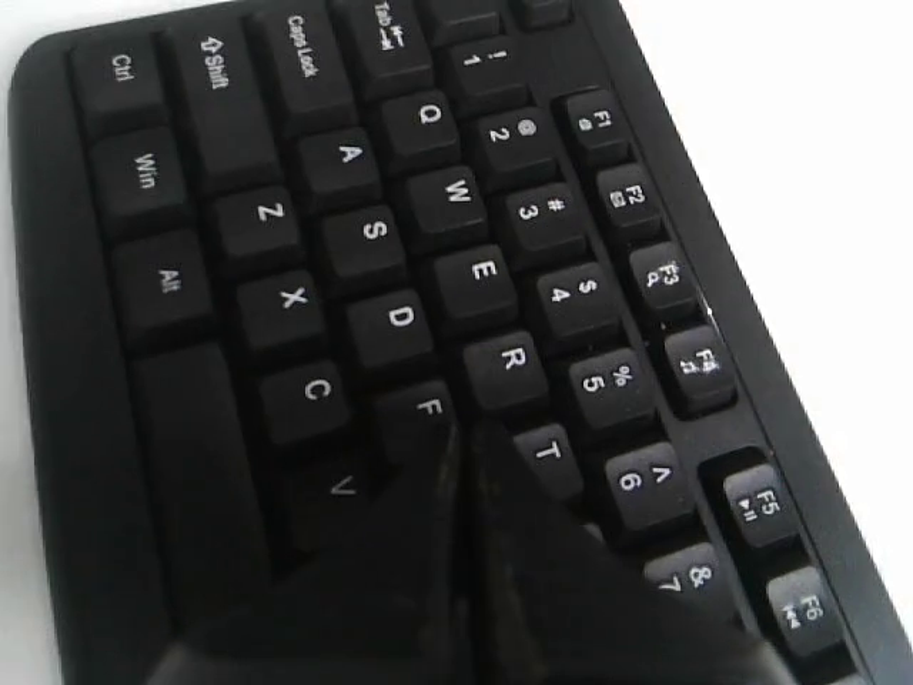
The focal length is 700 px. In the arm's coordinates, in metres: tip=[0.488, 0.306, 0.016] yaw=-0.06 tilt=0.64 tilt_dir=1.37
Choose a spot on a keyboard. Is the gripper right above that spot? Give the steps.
Keyboard: at (324, 234)
Where the gripper would land: (460, 511)
Gap right in the image ≈ -0.027 m
Gap up in the image ≈ 0.052 m
Image right, in the arm's axes = (cos(yaw), sin(yaw)) = (cos(-0.06), sin(-0.06)) = (0.998, -0.060)
Image up, in the arm's axes = (-sin(yaw), cos(yaw)) = (0.060, 0.998)
Move = gap right × image right + gap up × image up = -0.027 × (0.998, -0.060) + 0.052 × (0.060, 0.998) = (-0.024, 0.054) m
Goal = tip + move = (0.488, 0.306) + (-0.024, 0.054) = (0.464, 0.360) m
Distance to move = √((-0.024)² + 0.054²) = 0.059 m
Lined up (within 0.02 m)? 0.059 ≥ 0.02, so no
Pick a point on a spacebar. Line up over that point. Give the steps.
Spacebar: at (204, 498)
Where the gripper would land: (460, 511)
Gap right in the image ≈ -0.044 m
Gap up in the image ≈ 0.002 m
Image right, in the arm's axes = (cos(yaw), sin(yaw)) = (cos(-0.06), sin(-0.06)) = (0.998, -0.060)
Image up, in the arm's axes = (-sin(yaw), cos(yaw)) = (0.060, 0.998)
Move = gap right × image right + gap up × image up = -0.044 × (0.998, -0.060) + 0.002 × (0.060, 0.998) = (-0.044, 0.005) m
Goal = tip + move = (0.488, 0.306) + (-0.044, 0.005) = (0.444, 0.311) m
Distance to move = √((-0.044)² + 0.005²) = 0.044 m
Lined up before moving (within 0.02 m)? 0.044 ≥ 0.02, so no
